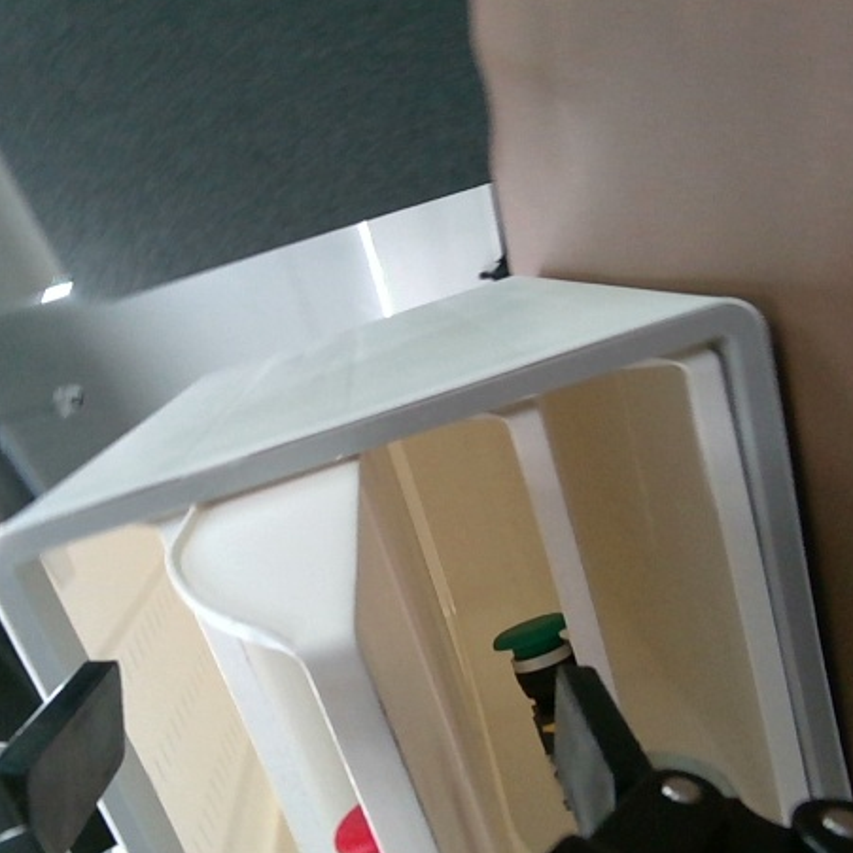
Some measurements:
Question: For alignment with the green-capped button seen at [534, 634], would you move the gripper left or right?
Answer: right

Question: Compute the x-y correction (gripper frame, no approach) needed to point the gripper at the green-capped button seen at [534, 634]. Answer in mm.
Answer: 78 to the right, then 47 down

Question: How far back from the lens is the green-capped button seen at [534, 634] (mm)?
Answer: 332

